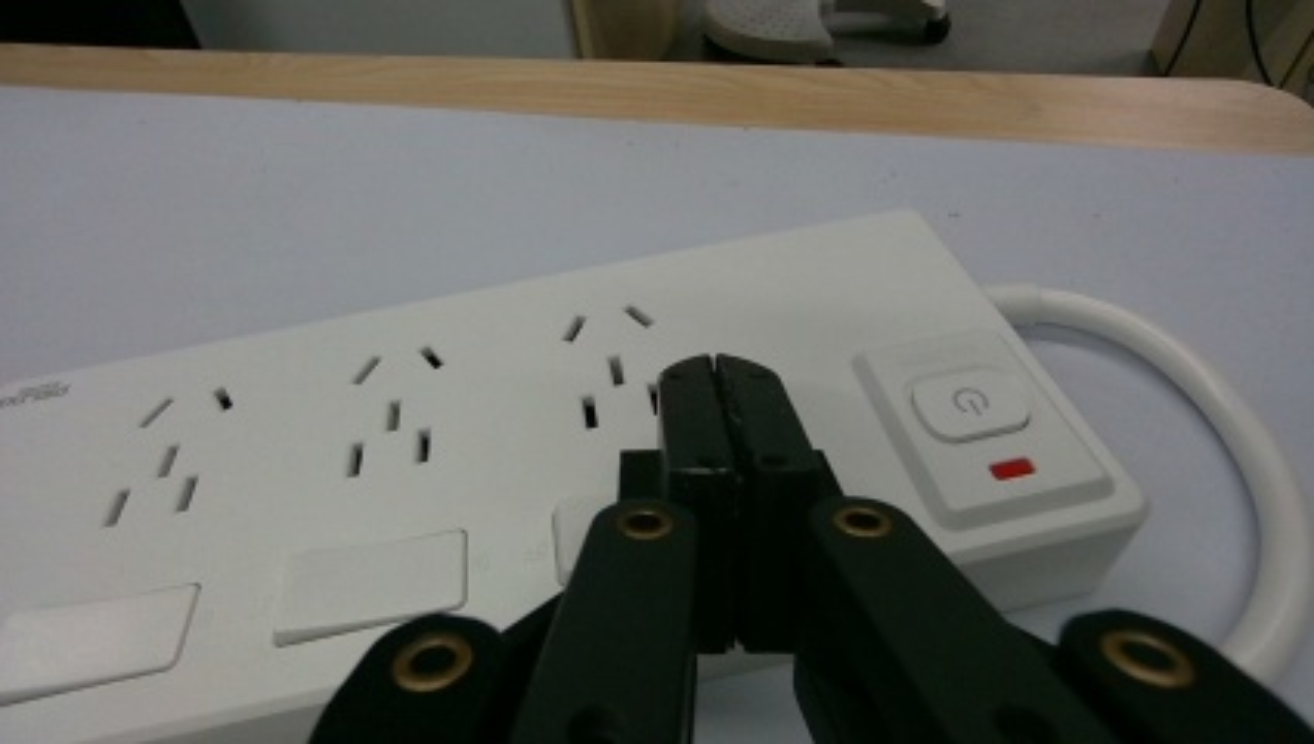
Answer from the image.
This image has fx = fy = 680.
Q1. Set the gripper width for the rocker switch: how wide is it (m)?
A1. 0.018

